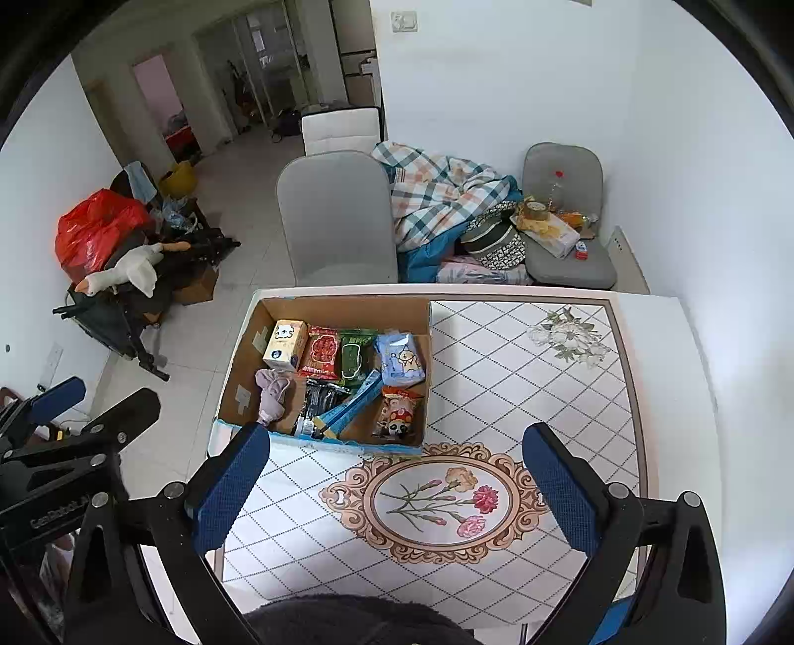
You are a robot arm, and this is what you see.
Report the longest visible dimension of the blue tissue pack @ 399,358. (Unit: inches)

3.9in

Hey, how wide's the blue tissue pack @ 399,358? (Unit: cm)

6.4cm

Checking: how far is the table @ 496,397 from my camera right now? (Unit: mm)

510mm

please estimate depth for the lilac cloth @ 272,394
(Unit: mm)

500mm

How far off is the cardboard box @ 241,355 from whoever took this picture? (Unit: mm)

497mm

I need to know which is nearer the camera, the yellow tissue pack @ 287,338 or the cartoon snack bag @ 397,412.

The cartoon snack bag

